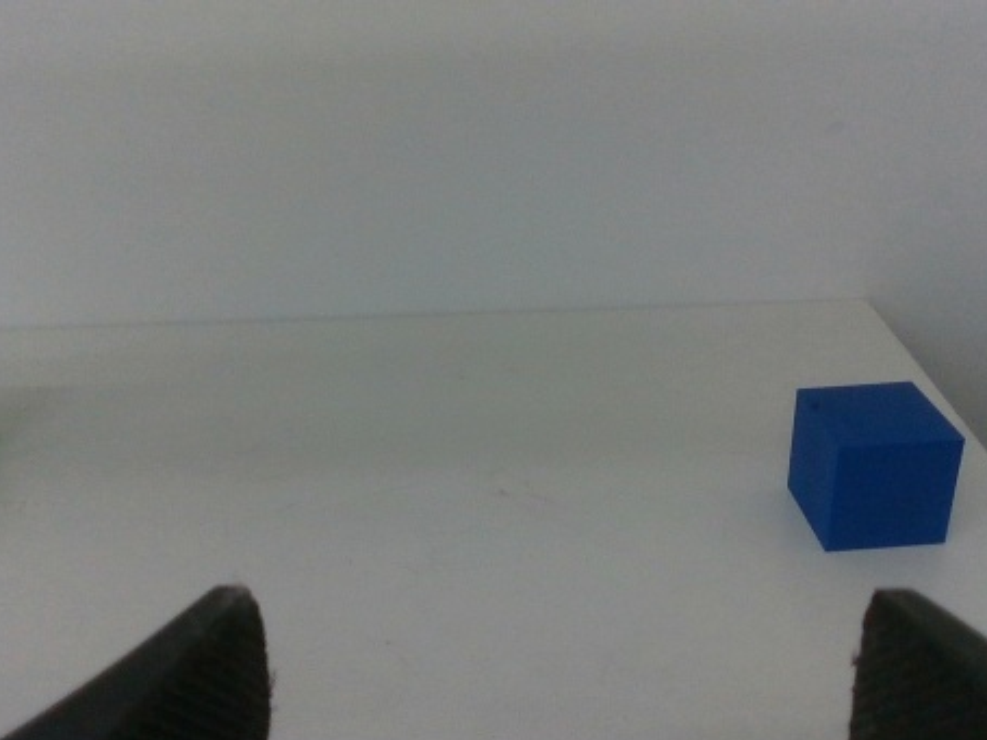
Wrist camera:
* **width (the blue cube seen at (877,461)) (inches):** 2.7
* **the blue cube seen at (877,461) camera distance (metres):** 0.379
